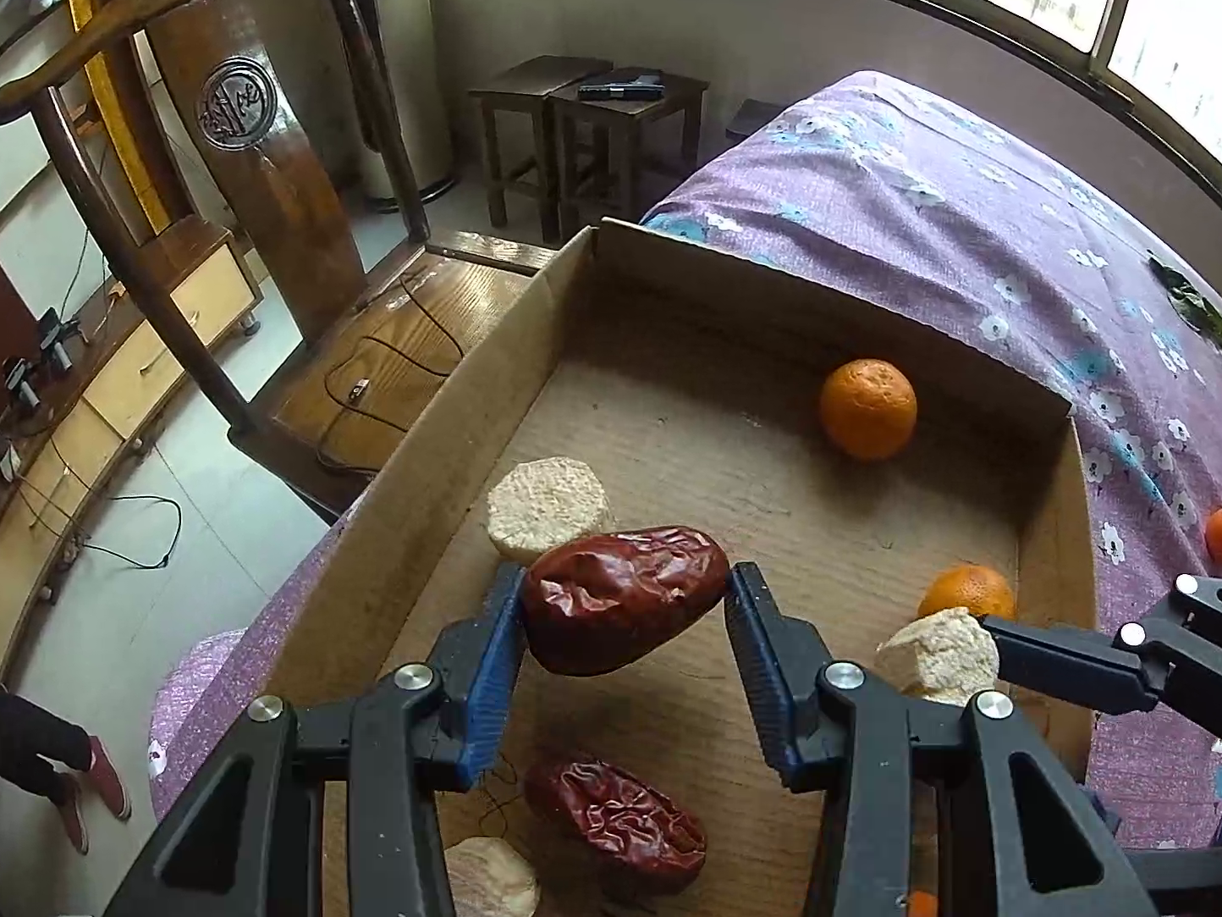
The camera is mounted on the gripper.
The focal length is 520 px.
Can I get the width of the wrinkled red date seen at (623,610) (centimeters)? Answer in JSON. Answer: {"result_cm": 2.7}
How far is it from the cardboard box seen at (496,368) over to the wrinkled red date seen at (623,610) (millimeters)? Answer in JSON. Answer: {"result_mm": 90}
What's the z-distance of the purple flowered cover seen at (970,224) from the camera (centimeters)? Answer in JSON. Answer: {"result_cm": 27.7}
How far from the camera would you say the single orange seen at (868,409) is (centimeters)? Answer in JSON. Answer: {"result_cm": 15.6}
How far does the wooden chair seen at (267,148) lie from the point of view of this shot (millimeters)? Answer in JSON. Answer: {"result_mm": 390}
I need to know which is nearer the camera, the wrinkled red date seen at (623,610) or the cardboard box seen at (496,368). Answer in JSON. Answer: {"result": "wrinkled red date"}
